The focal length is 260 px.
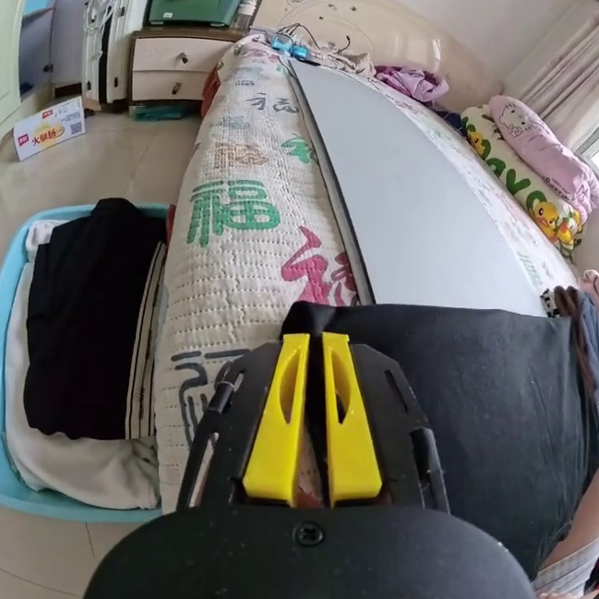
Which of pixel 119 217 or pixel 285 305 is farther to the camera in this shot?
pixel 119 217

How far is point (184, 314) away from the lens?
0.199 m

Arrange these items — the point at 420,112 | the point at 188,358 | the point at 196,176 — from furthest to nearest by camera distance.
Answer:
1. the point at 420,112
2. the point at 196,176
3. the point at 188,358

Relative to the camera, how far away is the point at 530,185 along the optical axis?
94.3 centimetres

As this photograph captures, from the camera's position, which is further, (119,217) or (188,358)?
(119,217)

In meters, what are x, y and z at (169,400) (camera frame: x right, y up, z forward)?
(-0.098, -0.072, 0.169)

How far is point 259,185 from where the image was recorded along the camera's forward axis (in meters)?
0.300

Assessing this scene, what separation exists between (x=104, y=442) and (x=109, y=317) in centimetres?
19.4

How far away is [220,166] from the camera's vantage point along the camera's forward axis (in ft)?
1.034

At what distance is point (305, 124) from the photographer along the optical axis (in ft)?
1.498

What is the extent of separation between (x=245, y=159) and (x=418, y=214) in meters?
0.268

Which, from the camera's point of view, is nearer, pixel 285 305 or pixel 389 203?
pixel 285 305

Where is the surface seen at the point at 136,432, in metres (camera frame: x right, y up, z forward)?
(-0.250, -0.190, 0.312)

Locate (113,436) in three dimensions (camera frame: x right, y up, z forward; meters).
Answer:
(-0.289, -0.196, 0.300)

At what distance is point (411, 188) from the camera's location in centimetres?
41.1

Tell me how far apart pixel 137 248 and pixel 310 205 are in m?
0.327

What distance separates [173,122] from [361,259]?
5.147ft

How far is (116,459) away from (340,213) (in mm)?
460

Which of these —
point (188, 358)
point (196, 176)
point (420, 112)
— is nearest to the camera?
point (188, 358)

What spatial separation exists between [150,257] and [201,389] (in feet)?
1.206

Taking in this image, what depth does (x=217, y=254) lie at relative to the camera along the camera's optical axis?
22.7cm

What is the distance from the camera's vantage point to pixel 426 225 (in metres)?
0.356

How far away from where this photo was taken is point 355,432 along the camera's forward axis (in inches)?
2.74
